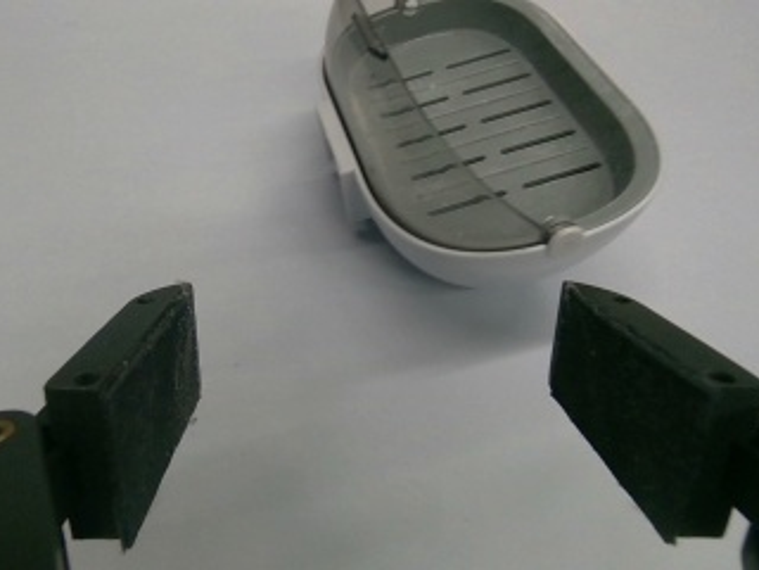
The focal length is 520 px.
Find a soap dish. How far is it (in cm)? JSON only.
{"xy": [492, 131], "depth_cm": 17.6}
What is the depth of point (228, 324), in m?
0.162
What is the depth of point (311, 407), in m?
0.148
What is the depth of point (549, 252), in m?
0.133
